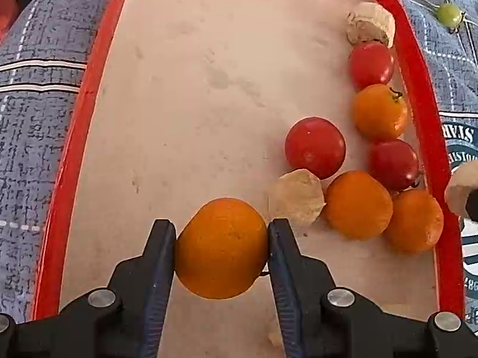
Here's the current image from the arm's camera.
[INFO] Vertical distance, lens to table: 161 mm.
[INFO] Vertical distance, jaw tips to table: 32 mm.
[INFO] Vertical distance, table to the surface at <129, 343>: 77 mm.
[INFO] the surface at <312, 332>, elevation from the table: 85 mm.
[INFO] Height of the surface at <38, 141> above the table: 0 mm.
